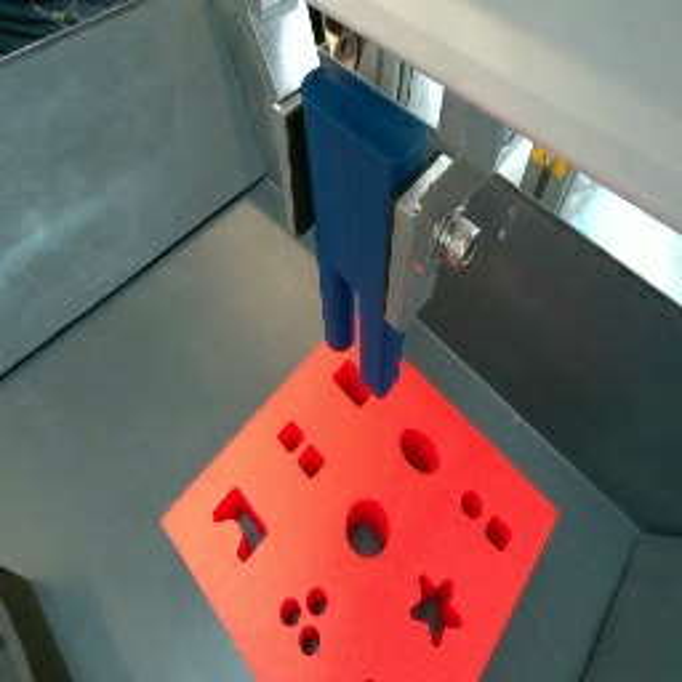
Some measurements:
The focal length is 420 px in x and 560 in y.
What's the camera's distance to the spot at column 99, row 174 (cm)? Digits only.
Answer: 48.2
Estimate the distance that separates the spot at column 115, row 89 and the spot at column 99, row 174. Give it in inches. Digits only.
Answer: 3.1
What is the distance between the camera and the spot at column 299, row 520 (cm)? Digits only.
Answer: 33.0
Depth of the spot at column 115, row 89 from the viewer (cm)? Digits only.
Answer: 48.8
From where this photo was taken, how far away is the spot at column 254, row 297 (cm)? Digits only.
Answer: 49.6
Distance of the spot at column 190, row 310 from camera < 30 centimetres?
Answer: No.
